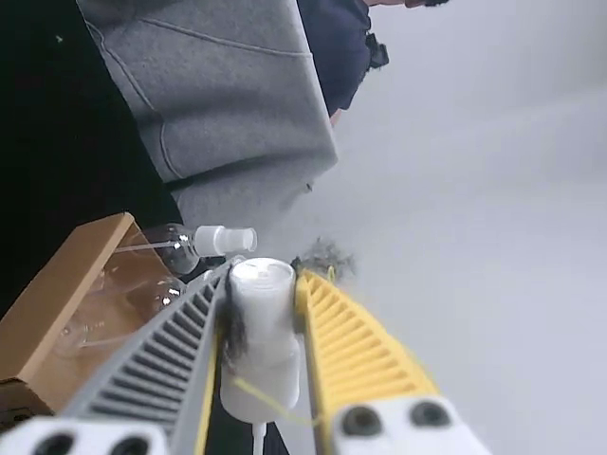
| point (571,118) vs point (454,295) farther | point (571,118) |
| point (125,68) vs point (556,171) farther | point (556,171) |
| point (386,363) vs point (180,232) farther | point (180,232) |
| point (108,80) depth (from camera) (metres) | 0.47 |
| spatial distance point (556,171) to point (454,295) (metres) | 0.66 |
